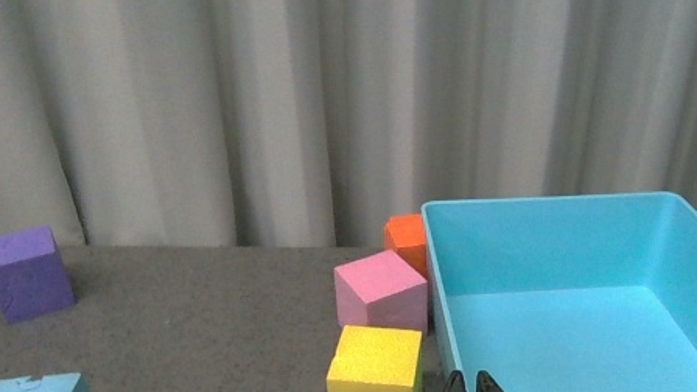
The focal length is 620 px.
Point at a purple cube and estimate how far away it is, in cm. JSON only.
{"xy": [22, 268], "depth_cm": 55.5}
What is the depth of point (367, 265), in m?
0.540
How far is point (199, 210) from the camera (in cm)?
67.9
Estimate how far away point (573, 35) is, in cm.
59.4
